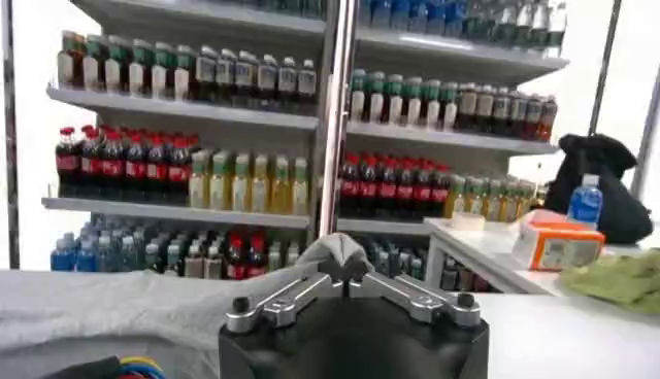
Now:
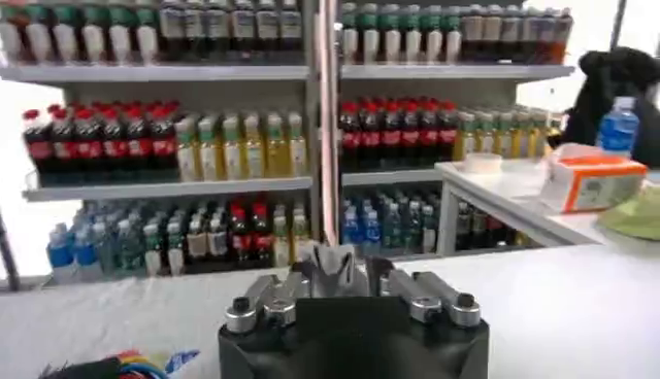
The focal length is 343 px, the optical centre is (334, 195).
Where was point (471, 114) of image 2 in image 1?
[463, 178]
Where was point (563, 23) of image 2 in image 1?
[548, 107]
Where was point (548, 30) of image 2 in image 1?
[534, 112]
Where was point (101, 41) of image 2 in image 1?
[142, 77]
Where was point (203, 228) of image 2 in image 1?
[201, 253]
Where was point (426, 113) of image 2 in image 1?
[421, 172]
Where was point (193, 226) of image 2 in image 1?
[192, 250]
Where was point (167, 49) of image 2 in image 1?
[197, 90]
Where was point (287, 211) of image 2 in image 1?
[282, 248]
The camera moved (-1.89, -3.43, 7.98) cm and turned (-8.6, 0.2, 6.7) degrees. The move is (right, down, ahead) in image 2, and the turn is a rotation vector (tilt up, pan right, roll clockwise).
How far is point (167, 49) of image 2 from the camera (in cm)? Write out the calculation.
In image 1: (197, 90)
Lens distortion: small
Corrected for the turn = (197, 90) rotated by (8.6, -0.2, -6.7) degrees = (173, 49)
Disparity in x = 173 - 167 = 6 px, too small to triangulate
Depth ~ 105.0 cm
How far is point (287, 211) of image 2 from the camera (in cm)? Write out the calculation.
In image 1: (282, 248)
Lens distortion: small
Corrected for the turn = (282, 248) rotated by (8.6, -0.2, -6.7) degrees = (285, 202)
Disparity in y = 202 - 211 = -9 px, too small to triangulate
Depth ~ 130.5 cm
